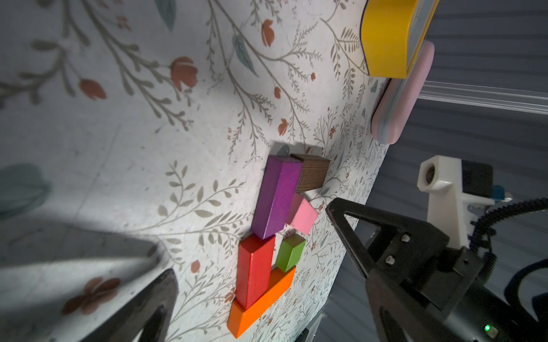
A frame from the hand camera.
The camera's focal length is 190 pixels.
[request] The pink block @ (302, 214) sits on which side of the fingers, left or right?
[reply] right
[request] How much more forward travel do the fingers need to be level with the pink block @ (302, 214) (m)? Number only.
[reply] 0.084
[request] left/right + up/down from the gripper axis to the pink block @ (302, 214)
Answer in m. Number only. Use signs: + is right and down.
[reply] (0.028, 0.030)
